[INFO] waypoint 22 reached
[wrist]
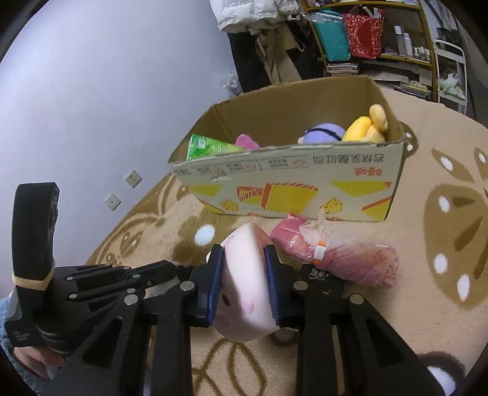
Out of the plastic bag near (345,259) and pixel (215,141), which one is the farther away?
Pixel (215,141)

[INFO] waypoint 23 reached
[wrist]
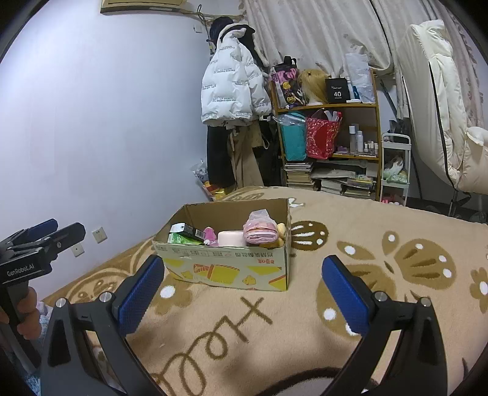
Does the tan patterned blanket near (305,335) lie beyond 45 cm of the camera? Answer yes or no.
No

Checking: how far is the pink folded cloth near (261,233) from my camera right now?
24.0 cm

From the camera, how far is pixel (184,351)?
20.9 cm

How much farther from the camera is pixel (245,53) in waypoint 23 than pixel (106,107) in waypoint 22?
21.9 cm

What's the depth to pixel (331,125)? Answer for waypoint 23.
93.7 cm

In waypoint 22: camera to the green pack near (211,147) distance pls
22.6 cm

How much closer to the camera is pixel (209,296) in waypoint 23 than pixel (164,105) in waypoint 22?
65.5 cm

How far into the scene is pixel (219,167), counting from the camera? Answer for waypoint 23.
131.5 cm

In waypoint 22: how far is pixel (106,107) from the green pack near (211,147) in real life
102.4 cm

